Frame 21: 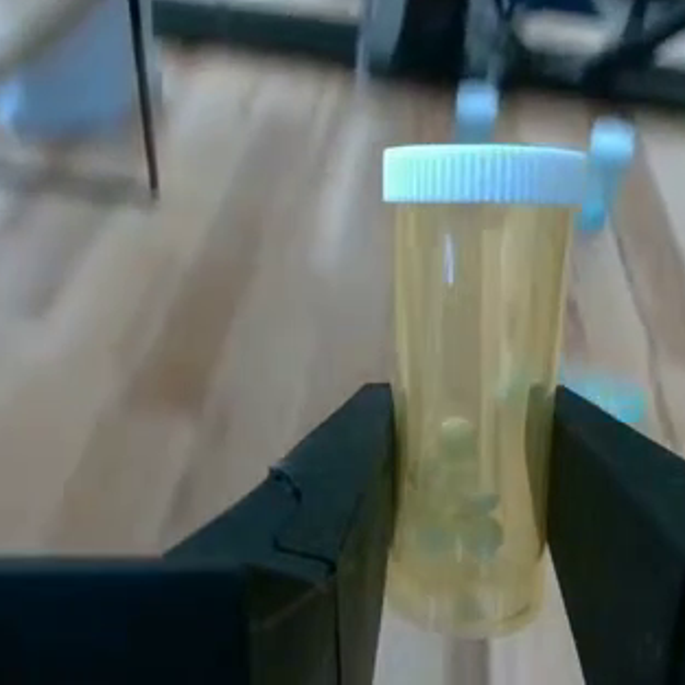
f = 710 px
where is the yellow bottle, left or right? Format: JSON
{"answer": "right"}
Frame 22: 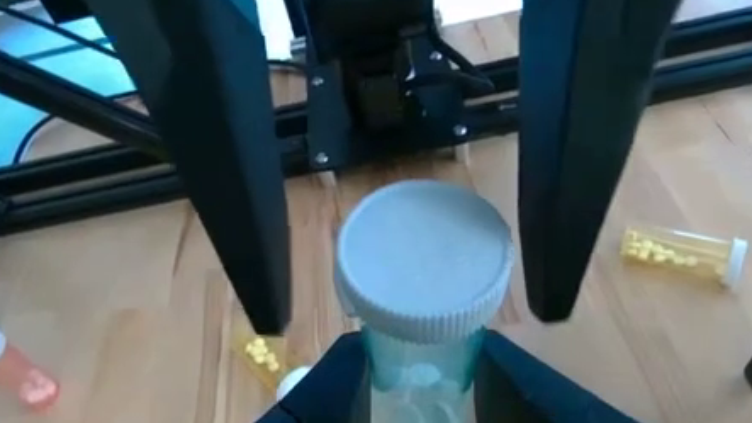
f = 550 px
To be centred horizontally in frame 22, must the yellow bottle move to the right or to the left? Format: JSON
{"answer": "left"}
